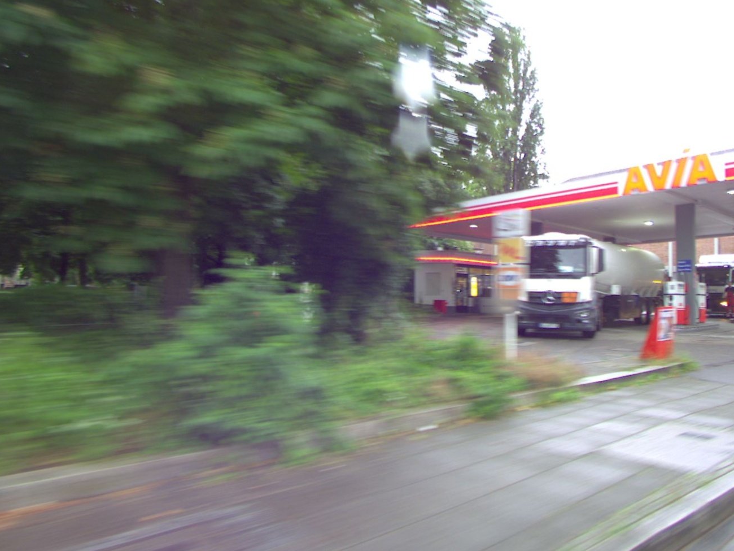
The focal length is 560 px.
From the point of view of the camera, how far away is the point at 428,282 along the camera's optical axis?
31.6 meters

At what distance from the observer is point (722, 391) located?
7485mm

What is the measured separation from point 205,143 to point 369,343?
4501mm

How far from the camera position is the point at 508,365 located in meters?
7.30

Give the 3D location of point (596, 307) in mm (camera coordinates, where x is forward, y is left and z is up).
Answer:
(16099, -6749, -909)

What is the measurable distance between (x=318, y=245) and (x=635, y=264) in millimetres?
16962

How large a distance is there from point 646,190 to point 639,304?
5.18 metres

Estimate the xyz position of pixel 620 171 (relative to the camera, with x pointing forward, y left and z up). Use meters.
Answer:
(19.62, -9.05, 3.57)

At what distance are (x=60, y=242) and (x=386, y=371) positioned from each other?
3746 mm

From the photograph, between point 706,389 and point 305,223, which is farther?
point 305,223

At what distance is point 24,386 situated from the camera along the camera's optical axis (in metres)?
4.27

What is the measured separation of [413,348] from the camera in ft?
26.9

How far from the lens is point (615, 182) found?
1975 centimetres

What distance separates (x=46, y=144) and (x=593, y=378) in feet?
23.8

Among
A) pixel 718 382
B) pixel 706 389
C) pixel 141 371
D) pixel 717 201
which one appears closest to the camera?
pixel 141 371

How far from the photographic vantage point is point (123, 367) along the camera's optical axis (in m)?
4.41

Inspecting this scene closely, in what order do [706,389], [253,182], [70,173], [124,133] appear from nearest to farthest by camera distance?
1. [124,133]
2. [70,173]
3. [706,389]
4. [253,182]

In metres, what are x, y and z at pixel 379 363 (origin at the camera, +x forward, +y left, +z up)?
(7.23, -0.18, -1.10)

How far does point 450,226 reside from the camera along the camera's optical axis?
97.2 feet

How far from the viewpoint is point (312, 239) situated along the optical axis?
973cm

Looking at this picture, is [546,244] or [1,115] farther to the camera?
[546,244]

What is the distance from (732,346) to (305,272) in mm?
11207

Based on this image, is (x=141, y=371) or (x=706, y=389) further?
(x=706, y=389)
